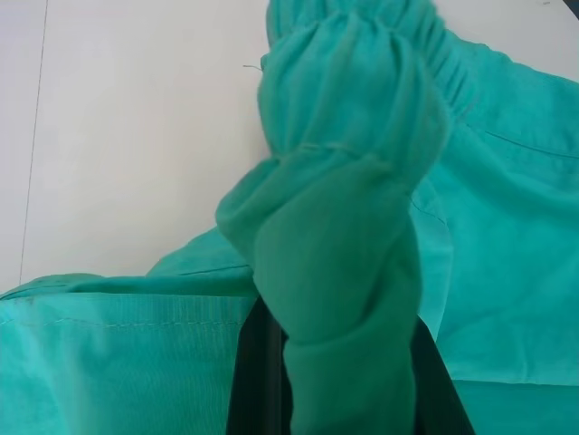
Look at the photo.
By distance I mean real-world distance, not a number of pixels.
I'd like to know the distance between pixel (490, 344) and pixel (565, 222).
=> about 6.4 centimetres
From the camera, how far is pixel (200, 143)?
=> about 24.3 centimetres
How far is pixel (107, 139) from where the picture was taken?
=> about 26.1 centimetres
For this image, determine the depth of pixel (490, 344).
=> about 14.2 centimetres
